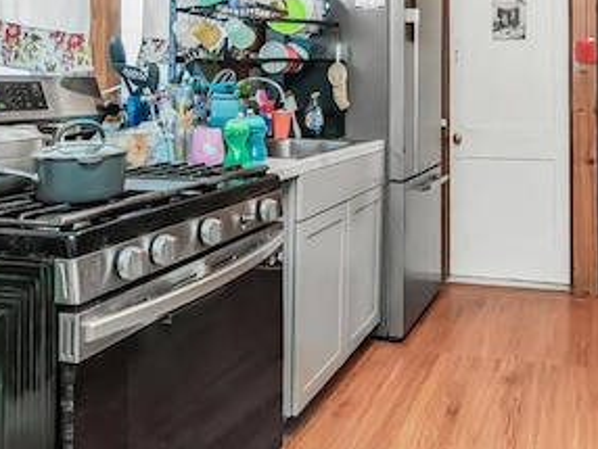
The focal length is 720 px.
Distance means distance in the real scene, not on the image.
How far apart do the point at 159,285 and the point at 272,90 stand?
71.1 inches

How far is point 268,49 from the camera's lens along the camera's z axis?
3.03 metres

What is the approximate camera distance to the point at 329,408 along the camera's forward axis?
2.74 meters

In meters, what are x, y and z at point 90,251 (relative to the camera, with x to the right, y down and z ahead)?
(-0.34, 0.04, 1.28)

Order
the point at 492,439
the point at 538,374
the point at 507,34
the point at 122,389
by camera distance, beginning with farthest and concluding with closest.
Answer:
the point at 507,34 → the point at 538,374 → the point at 492,439 → the point at 122,389

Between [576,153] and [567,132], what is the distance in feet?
0.52

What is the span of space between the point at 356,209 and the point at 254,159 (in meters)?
0.67

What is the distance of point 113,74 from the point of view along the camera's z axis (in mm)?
2498

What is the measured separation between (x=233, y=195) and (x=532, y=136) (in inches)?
110

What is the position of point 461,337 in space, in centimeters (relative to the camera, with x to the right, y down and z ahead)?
(77, 52, 340)

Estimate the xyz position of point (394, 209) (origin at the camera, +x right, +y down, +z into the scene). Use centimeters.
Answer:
(43, -7, 326)

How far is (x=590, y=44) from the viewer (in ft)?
12.2

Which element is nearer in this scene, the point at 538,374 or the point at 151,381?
the point at 151,381

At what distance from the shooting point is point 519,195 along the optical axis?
411 centimetres

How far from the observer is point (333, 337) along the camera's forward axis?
2.76 m

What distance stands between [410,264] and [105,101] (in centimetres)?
166

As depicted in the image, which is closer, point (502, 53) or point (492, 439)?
point (492, 439)

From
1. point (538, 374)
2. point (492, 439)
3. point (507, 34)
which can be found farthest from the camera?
point (507, 34)

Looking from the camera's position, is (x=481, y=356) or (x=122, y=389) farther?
(x=481, y=356)

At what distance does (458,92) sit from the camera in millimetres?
4162

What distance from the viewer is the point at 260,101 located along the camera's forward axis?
9.58 feet

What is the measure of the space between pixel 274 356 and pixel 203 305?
1.30 ft

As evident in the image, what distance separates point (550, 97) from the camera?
13.0 feet
